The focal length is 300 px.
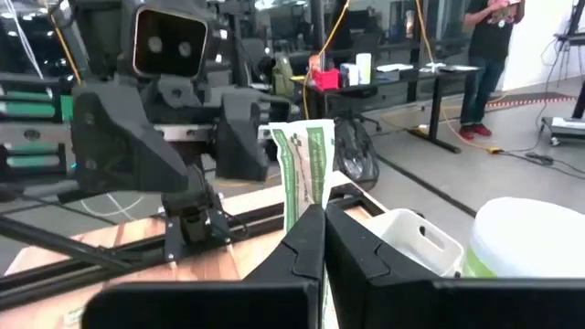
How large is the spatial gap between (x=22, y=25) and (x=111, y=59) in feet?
11.820

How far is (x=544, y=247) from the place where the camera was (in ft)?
0.801

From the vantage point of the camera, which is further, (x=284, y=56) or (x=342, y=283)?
(x=284, y=56)

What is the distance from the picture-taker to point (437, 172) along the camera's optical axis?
8.442 ft

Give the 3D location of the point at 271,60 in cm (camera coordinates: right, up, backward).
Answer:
(-28.8, 113.7, -324.9)

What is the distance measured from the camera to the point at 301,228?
83 millimetres

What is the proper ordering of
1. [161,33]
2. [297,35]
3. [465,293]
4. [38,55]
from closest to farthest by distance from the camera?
[465,293] → [161,33] → [38,55] → [297,35]

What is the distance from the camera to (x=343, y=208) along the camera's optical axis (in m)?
0.679

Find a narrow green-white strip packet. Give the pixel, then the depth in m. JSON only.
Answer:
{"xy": [306, 164], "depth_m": 0.127}

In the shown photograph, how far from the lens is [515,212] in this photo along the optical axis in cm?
28.5

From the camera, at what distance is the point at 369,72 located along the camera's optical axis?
89.46 inches

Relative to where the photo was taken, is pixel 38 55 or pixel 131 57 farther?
pixel 38 55

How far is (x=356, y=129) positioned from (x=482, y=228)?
2206 millimetres

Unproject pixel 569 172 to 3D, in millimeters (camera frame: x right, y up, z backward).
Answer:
(2240, -67, -2415)

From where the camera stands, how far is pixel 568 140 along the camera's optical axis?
2.822 m

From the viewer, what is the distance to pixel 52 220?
7.186 feet

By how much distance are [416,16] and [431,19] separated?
1.915ft

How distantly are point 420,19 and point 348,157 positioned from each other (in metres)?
2.460
